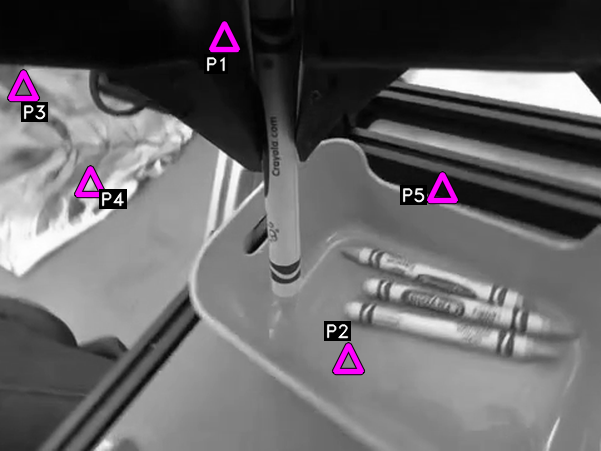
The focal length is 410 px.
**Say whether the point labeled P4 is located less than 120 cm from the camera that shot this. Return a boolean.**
False

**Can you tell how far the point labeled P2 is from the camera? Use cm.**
Estimated at 17.8 cm.

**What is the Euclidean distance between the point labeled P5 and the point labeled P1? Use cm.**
Approximately 17.2 cm.

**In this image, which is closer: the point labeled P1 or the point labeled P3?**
It looks like the point labeled P1 is nearer.

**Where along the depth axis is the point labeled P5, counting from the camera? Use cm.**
21.2 cm, roughly.

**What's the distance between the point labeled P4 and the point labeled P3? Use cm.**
I get 43.1 cm.

